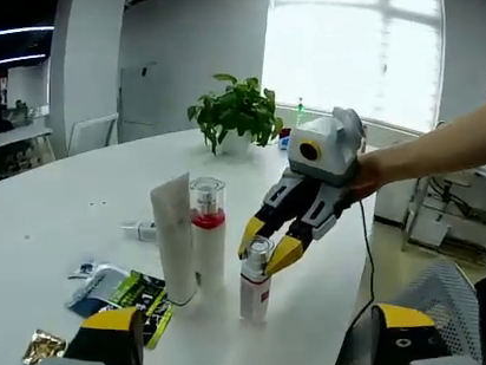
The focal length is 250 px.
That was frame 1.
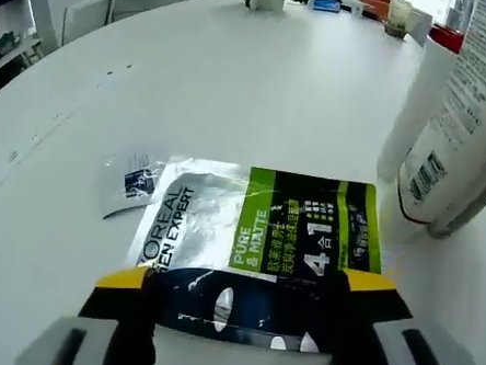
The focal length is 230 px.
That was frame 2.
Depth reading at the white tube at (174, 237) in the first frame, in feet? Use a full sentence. The z-distance from the camera to the white tube at (174, 237) in the first frame is 0.8 feet.
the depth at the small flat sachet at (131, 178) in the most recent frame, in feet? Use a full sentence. The depth of the small flat sachet at (131, 178) in the most recent frame is 0.5 feet.
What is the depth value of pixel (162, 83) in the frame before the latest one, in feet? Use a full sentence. From the lens, pixel (162, 83) in the frame before the latest one is about 10.0 feet away.
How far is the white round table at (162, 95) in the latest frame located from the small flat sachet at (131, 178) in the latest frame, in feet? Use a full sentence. The Euclidean distance from the white round table at (162, 95) in the latest frame to the small flat sachet at (131, 178) in the latest frame measures 0.4 feet.
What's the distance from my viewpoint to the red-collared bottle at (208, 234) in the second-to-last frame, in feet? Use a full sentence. In camera coordinates, the red-collared bottle at (208, 234) in the second-to-last frame has a depth of 1.0 feet.
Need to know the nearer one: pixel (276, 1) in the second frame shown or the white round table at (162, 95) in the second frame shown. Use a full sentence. Between pixel (276, 1) in the second frame shown and the white round table at (162, 95) in the second frame shown, the one that comes first in depth is the white round table at (162, 95) in the second frame shown.
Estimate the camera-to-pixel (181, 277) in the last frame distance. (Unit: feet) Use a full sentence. Seen from the camera, pixel (181, 277) in the last frame lies at a depth of 0.4 feet.
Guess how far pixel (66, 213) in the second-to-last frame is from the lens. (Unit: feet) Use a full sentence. The depth of pixel (66, 213) in the second-to-last frame is 1.7 feet.
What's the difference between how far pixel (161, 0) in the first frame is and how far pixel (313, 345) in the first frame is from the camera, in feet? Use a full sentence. From the camera, pixel (161, 0) in the first frame is more distant than pixel (313, 345) in the first frame by 8.1 feet.
